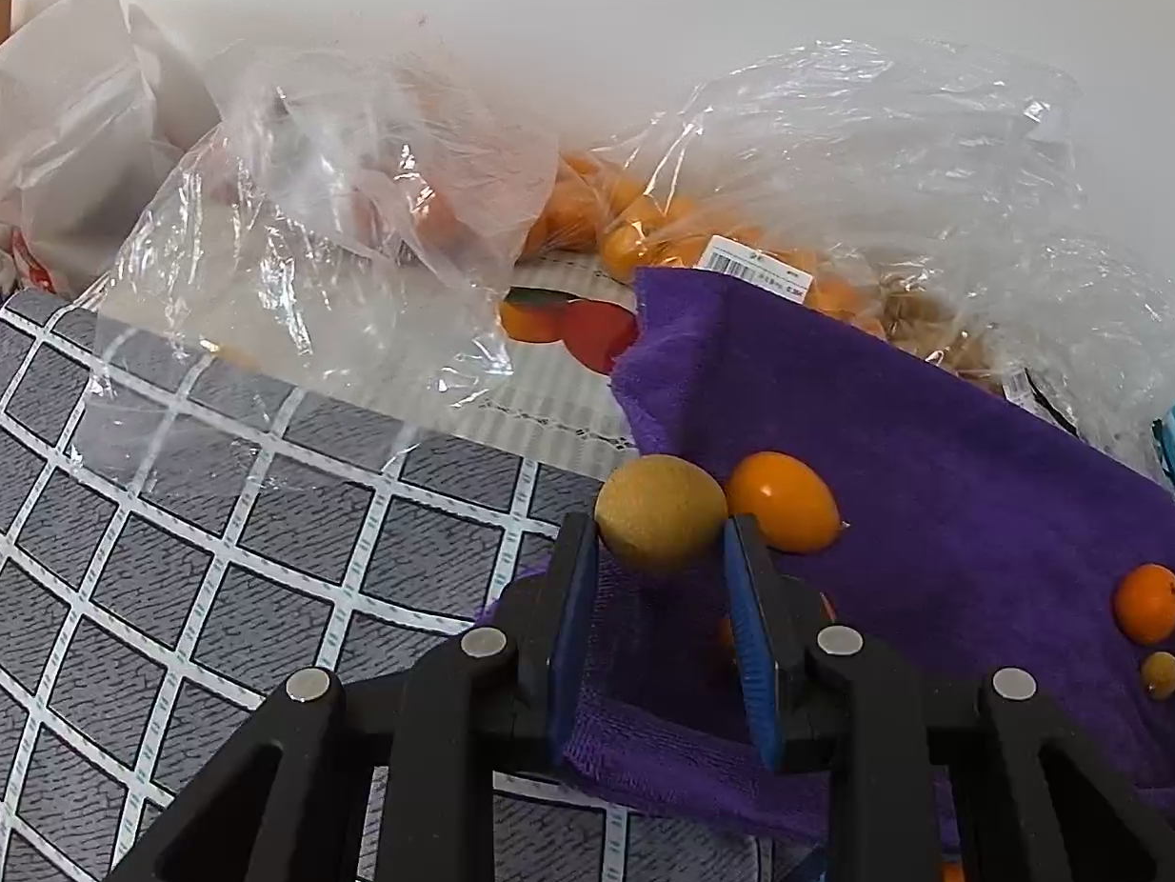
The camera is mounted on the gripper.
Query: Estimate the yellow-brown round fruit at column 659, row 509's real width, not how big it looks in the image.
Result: around 2.6 cm
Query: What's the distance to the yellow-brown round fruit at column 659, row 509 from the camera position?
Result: around 11.4 cm
